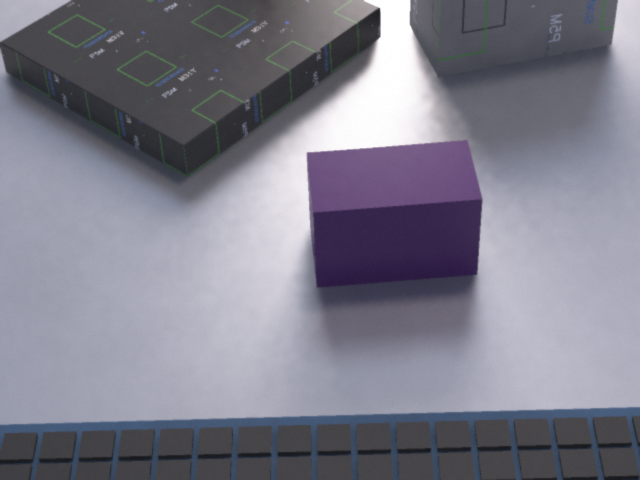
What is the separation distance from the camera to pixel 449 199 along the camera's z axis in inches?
27.70

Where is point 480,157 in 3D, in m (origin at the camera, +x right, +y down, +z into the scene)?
(0.098, -0.050, 0.814)

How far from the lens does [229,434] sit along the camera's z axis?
2.116ft

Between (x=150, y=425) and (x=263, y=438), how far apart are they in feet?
0.188

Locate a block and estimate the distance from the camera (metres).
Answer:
[394,213], 0.705 metres

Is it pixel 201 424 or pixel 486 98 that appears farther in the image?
pixel 486 98

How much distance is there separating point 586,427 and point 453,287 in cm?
12.6

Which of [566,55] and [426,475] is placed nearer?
[426,475]

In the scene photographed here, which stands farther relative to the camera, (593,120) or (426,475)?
(593,120)

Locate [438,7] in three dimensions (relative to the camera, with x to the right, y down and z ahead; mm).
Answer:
(74, -146, 840)

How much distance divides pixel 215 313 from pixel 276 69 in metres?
0.190

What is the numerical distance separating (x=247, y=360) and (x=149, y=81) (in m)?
0.224

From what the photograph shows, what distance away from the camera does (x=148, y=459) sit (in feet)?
2.098

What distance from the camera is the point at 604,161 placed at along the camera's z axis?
0.808 metres

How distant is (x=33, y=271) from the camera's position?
755 millimetres

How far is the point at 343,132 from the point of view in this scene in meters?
0.836

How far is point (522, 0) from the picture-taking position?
2.784ft

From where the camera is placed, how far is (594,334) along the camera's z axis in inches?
27.82
